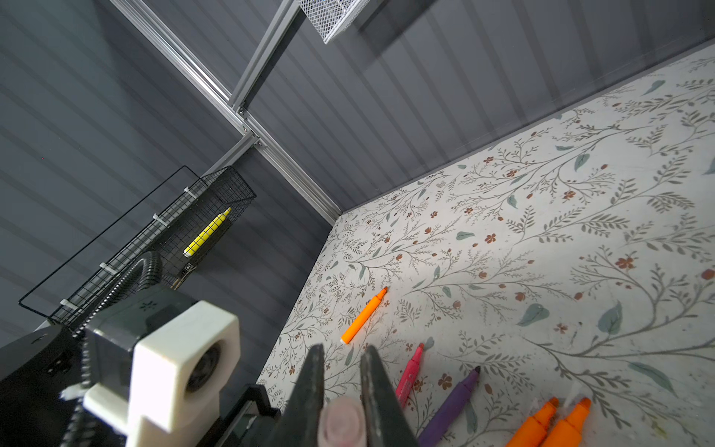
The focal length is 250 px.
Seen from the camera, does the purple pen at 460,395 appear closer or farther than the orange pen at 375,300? Closer.
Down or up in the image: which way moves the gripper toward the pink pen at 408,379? Down.
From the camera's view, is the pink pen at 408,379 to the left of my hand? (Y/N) N.
